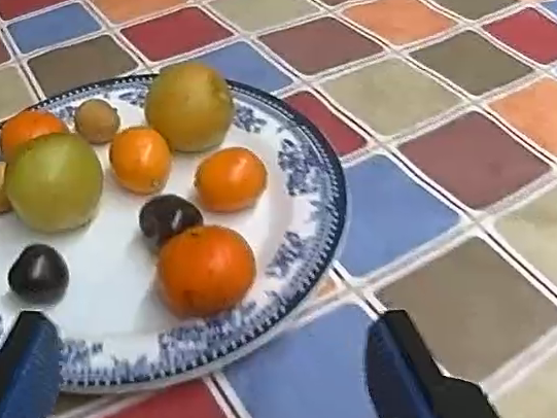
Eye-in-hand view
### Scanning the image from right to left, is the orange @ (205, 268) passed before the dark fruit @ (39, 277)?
Yes

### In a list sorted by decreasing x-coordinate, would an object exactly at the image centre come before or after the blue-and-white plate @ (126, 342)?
Before

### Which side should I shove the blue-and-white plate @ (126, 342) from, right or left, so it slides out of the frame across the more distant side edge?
Left

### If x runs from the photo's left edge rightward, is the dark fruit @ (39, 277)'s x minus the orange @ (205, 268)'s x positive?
No

